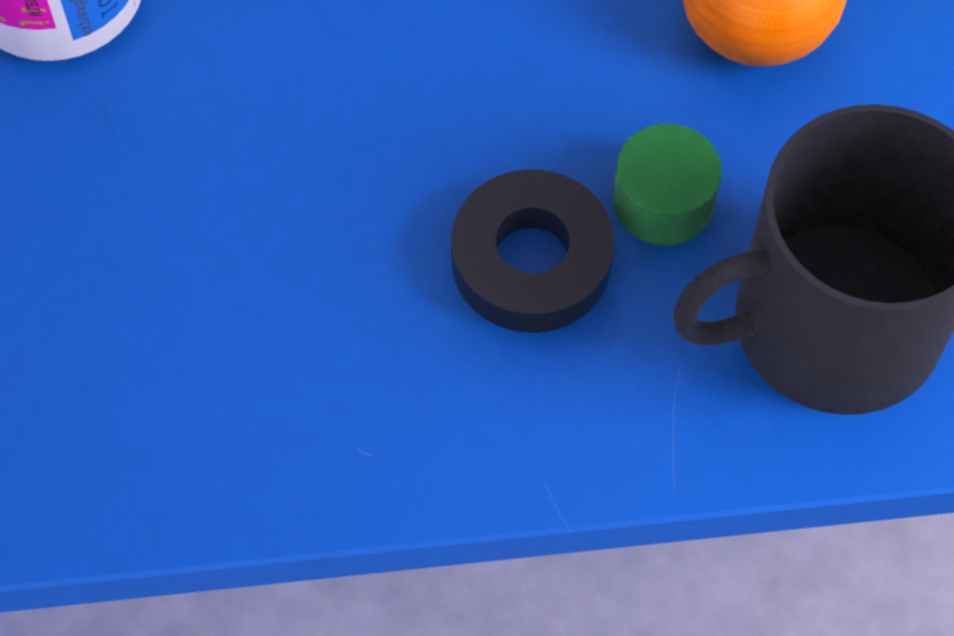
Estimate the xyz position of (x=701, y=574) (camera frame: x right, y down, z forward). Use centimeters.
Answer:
(19.9, 22.8, 182.8)

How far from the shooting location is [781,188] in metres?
0.846

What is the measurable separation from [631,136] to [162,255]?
0.698 feet

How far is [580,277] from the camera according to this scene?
34.72 inches

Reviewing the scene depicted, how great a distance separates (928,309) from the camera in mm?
788

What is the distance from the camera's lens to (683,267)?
90.5 centimetres

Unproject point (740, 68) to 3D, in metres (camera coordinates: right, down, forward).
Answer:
(0.122, -0.115, 0.950)

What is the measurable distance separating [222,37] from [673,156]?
221 mm

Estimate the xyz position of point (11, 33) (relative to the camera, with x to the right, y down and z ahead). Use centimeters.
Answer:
(-21.0, -12.8, 92.7)

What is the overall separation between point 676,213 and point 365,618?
99.4cm

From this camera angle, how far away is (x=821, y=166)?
85.6 centimetres

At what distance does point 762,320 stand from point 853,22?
18.8 cm

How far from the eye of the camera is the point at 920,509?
877mm

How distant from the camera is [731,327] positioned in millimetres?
861

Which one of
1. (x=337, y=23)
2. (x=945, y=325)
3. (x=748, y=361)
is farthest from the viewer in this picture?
(x=337, y=23)

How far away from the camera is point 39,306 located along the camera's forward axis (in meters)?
0.897

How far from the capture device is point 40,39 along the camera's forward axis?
0.928 m

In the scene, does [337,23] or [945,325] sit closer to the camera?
[945,325]

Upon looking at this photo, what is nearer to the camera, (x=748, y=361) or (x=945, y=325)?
(x=945, y=325)

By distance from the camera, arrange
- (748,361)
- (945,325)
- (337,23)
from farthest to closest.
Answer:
1. (337,23)
2. (748,361)
3. (945,325)

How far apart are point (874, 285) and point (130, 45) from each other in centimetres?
35.6

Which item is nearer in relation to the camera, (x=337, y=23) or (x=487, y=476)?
(x=487, y=476)

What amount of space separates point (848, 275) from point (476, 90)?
18.9 cm
